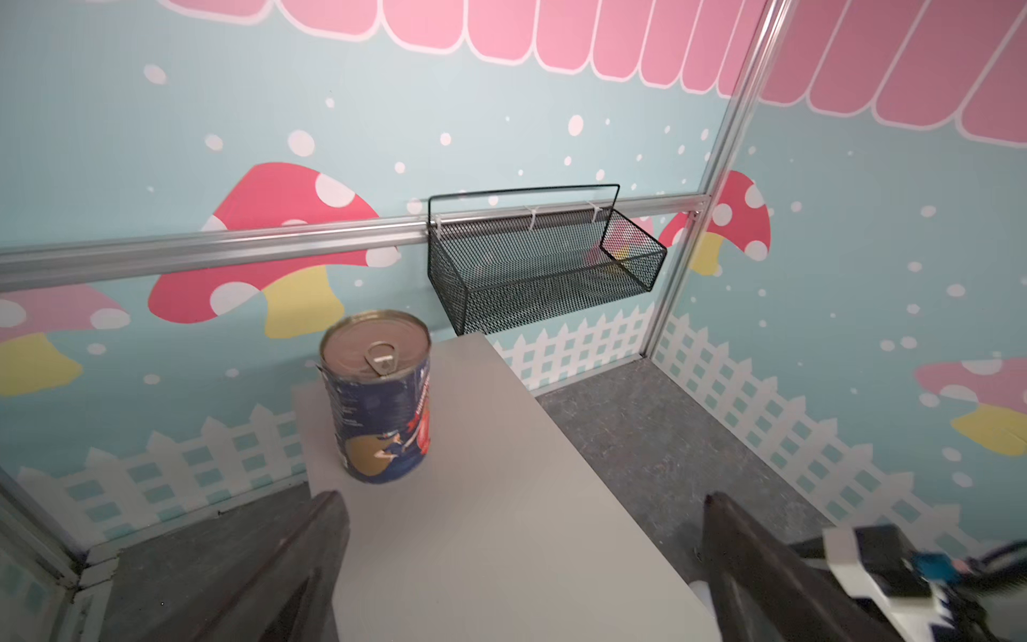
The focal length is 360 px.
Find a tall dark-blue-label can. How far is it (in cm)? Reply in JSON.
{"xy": [376, 346], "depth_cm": 25.2}
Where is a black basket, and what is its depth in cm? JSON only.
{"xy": [586, 255], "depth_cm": 74.0}
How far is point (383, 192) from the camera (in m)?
0.51
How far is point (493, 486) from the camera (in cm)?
29.7
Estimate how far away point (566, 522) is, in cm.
28.0
